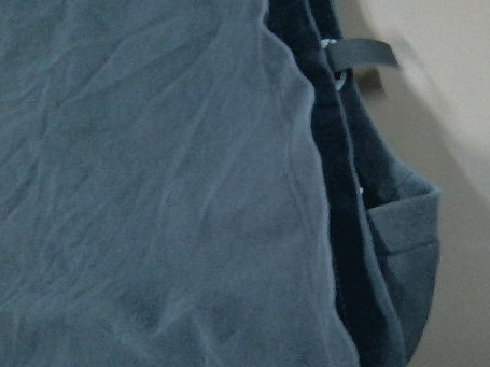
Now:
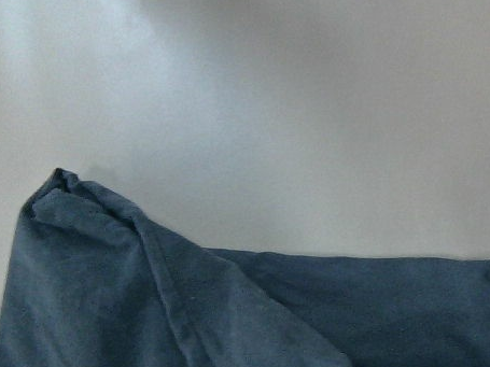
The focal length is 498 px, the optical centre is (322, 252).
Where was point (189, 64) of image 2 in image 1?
out of view
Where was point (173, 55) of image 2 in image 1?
out of view
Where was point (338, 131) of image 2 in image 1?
out of view
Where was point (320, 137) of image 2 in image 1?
out of view
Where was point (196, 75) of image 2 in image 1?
out of view
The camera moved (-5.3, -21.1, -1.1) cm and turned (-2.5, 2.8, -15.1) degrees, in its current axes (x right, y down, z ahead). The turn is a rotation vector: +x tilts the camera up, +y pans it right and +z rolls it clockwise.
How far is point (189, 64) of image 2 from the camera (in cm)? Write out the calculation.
In image 1: out of view, so can't triangulate
Depth by eye ~ 38.9 cm
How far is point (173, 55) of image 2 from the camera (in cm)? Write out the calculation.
In image 1: out of view, so can't triangulate
Depth by eye ~ 39.7 cm
